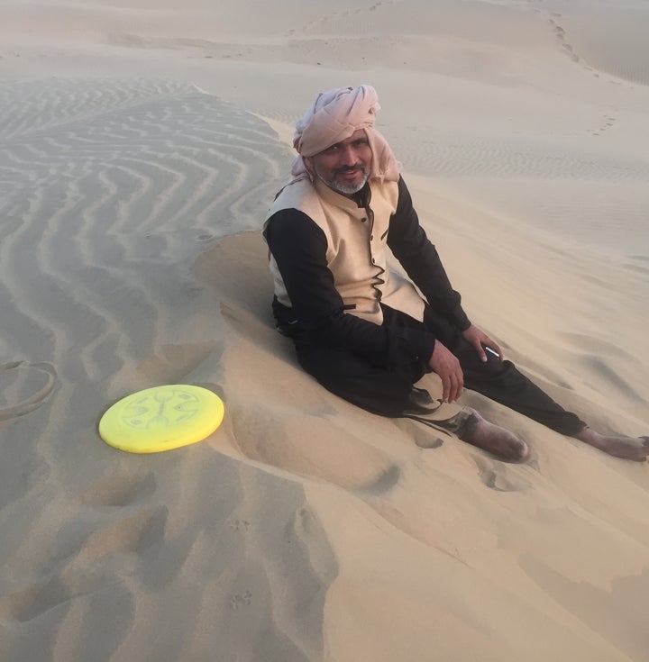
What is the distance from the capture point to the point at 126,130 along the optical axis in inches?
291

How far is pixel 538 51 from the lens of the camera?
2339 cm

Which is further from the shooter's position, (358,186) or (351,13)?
(351,13)

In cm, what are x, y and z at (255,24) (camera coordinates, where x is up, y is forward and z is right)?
(1256, 2862, -283)

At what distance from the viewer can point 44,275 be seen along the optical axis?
353 cm

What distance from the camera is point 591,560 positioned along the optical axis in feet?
6.72

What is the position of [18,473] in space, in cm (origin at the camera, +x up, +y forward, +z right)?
(-43, 211, -92)

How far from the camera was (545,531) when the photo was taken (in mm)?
2115

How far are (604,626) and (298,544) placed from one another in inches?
32.6

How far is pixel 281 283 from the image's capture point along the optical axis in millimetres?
2893

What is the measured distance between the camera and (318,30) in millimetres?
27109

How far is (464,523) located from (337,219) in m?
1.24

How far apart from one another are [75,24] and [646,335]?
85.0ft

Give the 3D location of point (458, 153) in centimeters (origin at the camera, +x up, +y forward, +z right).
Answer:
(311, 1221, 234)

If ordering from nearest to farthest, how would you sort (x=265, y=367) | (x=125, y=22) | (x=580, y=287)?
(x=265, y=367) → (x=580, y=287) → (x=125, y=22)

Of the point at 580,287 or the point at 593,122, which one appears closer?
the point at 580,287

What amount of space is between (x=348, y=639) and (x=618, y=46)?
88.1 ft

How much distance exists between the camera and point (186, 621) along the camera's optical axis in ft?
5.16

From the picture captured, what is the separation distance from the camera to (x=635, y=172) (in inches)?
428

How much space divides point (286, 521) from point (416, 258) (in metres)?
1.56

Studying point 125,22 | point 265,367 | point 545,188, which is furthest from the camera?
point 125,22

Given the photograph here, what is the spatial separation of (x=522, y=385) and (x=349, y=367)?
84cm

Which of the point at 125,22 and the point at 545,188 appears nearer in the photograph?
the point at 545,188
